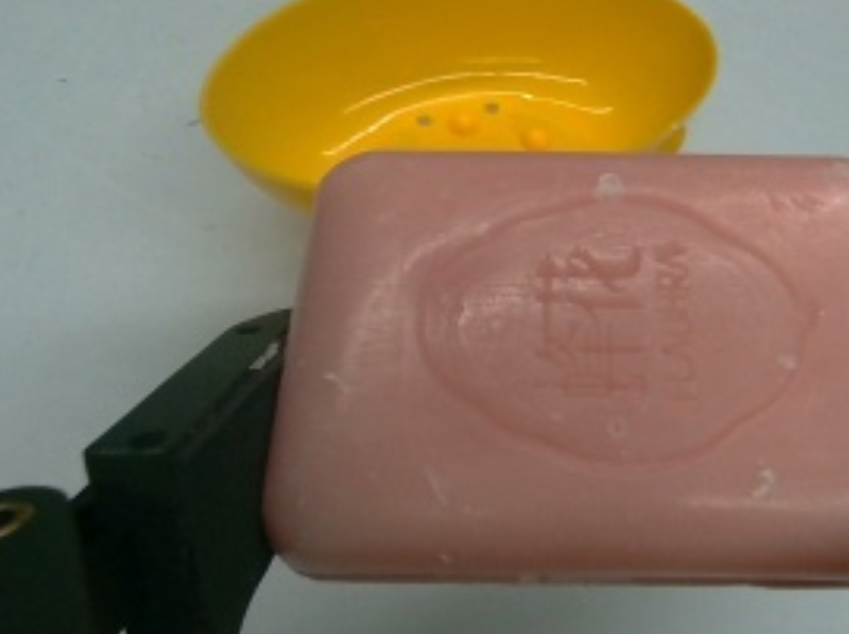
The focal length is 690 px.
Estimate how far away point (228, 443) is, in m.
0.066
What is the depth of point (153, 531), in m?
0.061
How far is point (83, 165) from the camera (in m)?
0.202
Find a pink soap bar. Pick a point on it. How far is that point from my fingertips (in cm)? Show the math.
Where the fingertips would meet: pixel (595, 342), depth: about 11.2 cm
Pink soap bar: pixel (613, 392), depth: about 6.8 cm
Ahead = object depth - fingertip depth = 6.8 - 11.2 = -4.4 cm
Right of the fingertips: about -0.2 cm
Down from the fingertips: about 0.2 cm
Straight-line distance = sqrt(ahead^2 + right^2 + down^2) = sqrt((-4.4)^2 + (-0.2)^2 + 0.2^2) = 4.4 cm
